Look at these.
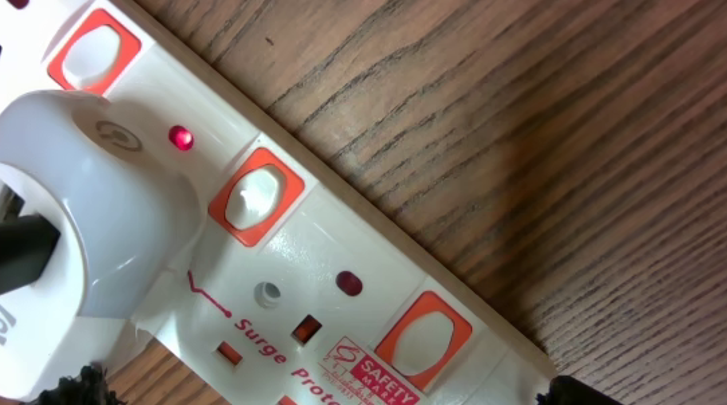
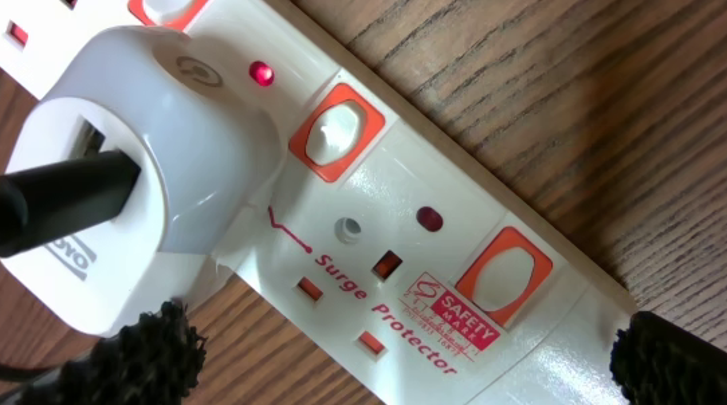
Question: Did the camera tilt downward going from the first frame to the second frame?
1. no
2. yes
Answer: 2.

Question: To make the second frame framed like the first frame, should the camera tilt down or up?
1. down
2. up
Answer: 2.

